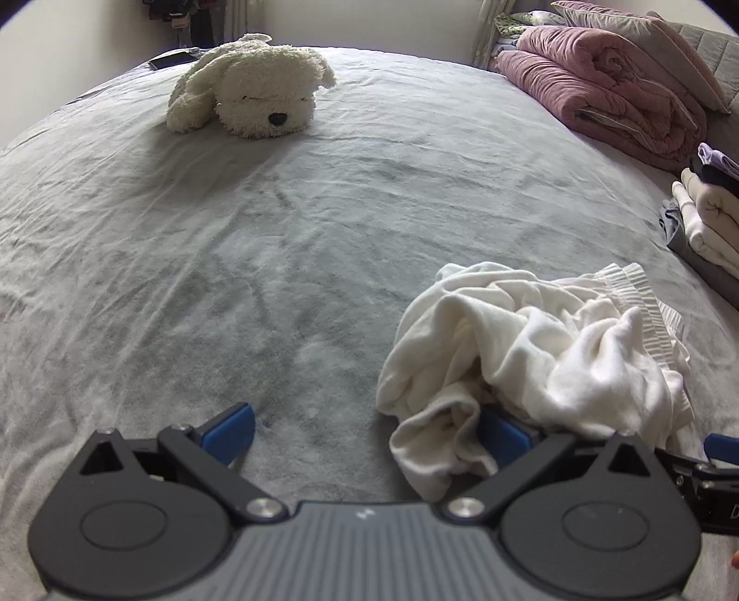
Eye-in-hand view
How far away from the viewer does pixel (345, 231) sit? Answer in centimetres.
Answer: 23 centimetres
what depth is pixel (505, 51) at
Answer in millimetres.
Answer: 890 millimetres
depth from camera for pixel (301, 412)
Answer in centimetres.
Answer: 15 centimetres
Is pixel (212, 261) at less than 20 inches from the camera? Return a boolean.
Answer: True
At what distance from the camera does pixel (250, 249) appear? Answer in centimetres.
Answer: 21 centimetres
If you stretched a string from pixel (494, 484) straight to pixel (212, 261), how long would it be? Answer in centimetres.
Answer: 20 centimetres
